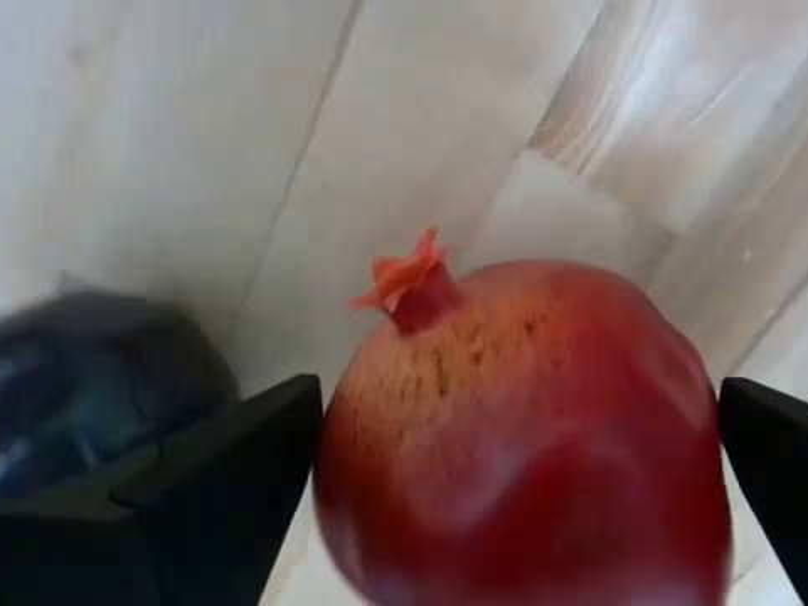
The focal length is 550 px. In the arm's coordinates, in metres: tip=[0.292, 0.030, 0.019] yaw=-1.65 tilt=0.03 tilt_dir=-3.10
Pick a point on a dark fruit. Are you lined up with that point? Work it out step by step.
Dark fruit: at (68, 396)
Where the gripper would land: (525, 401)
Offset right in the picture: about -0.086 m
Offset up in the picture: about 0.004 m
Picture right, in the arm's axes = (cos(yaw), sin(yaw)) = (cos(-1.65), sin(-1.65)) = (-0.079, -0.997)
Picture up, in the arm's axes = (-sin(yaw), cos(yaw)) = (0.997, -0.079)
Move = offset right * picture right + offset up * picture up = -0.086 * (-0.079, -0.997) + 0.004 * (0.997, -0.079) = (0.011, 0.085) m
Goal = tip + move = (0.292, 0.030) + (0.011, 0.085) = (0.303, 0.115) m
Length of the move = sqrt(0.011^2 + 0.085^2) = 0.086 m
Lined up (within 0.02 m)? 0.086 >= 0.02, so no
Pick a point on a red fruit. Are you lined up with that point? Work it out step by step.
Red fruit: at (519, 446)
Where the gripper would land: (525, 401)
Offset right in the picture: about -0.004 m
Offset up in the picture: about 0.011 m (measured parallel to the ground, though from here the point appears below the landing spot)
Picture right, in the arm's axes = (cos(yaw), sin(yaw)) = (cos(-1.65), sin(-1.65)) = (-0.079, -0.997)
Picture up, in the arm's axes = (-sin(yaw), cos(yaw)) = (0.997, -0.079)
Move = offset right * picture right + offset up * picture up = -0.004 * (-0.079, -0.997) + 0.011 * (0.997, -0.079) = (0.011, 0.003) m
Goal = tip + move = (0.292, 0.030) + (0.011, 0.003) = (0.303, 0.033) m
Length of the move = sqrt(0.011^2 + 0.003^2) = 0.011 m
Lined up (within 0.02 m)? 0.011 < 0.02, so yes
